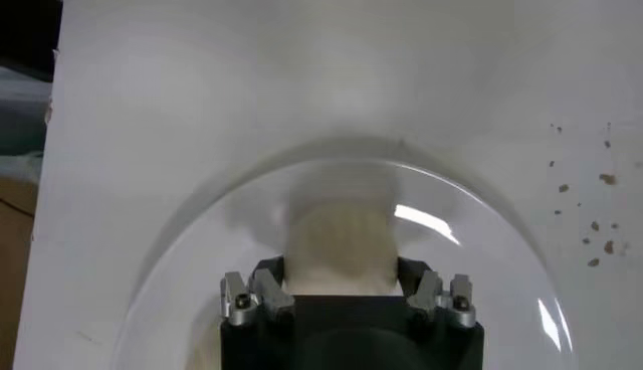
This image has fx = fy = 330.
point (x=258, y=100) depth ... 255 millimeters
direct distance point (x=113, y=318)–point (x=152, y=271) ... 53 millimeters
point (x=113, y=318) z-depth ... 230 millimeters
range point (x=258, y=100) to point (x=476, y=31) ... 191 millimeters
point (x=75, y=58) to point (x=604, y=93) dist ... 427 millimeters
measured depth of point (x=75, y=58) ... 245 millimeters
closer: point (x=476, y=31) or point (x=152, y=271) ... Point (x=152, y=271)
